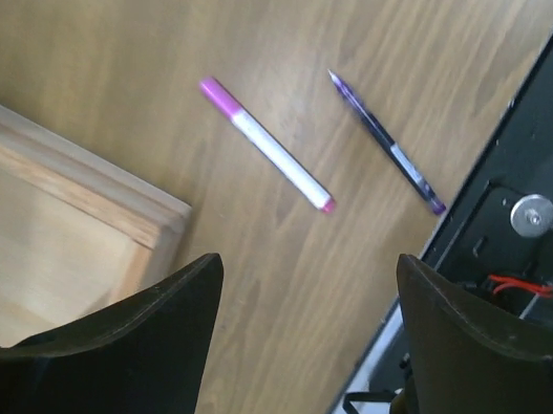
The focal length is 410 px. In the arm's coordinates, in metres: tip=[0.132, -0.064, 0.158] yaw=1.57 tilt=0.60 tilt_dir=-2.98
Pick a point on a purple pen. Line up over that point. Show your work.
Purple pen: pixel (368, 118)
Going straight down, the gripper lands at: (340, 178)
Gap right in the picture ≈ 0.019 m
Gap up in the picture ≈ 0.042 m
Picture right, in the arm's axes = (cos(yaw), sin(yaw)) = (cos(1.57), sin(1.57)) = (0.001, 1.000)
Picture up, in the arm's axes = (-sin(yaw), cos(yaw)) = (-1.000, 0.001)
Move = gap right × picture right + gap up × picture up = 0.019 × (0.001, 1.000) + 0.042 × (-1.000, 0.001) = (-0.042, 0.019) m
Goal = tip + move = (0.132, -0.064) + (-0.042, 0.019) = (0.090, -0.045) m
Length of the move = √((-0.042)² + 0.019²) = 0.046 m
Lined up already (within 0.02 m)? 0.046 ≥ 0.02, so no
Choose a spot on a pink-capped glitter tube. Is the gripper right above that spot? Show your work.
Pink-capped glitter tube: pixel (214, 90)
Going straight down, the gripper lands at: (340, 178)
Gap right in the picture ≈ -0.084 m
Gap up in the picture ≈ 0.060 m
Picture right, in the arm's axes = (cos(yaw), sin(yaw)) = (cos(1.57), sin(1.57)) = (0.001, 1.000)
Picture up, in the arm's axes = (-sin(yaw), cos(yaw)) = (-1.000, 0.001)
Move = gap right × picture right + gap up × picture up = -0.084 × (0.001, 1.000) + 0.060 × (-1.000, 0.001) = (-0.060, -0.084) m
Goal = tip + move = (0.132, -0.064) + (-0.060, -0.084) = (0.072, -0.148) m
Length of the move = √((-0.060)² + (-0.084)²) = 0.103 m
Lined up (within 0.02 m)? 0.103 ≥ 0.02, so no
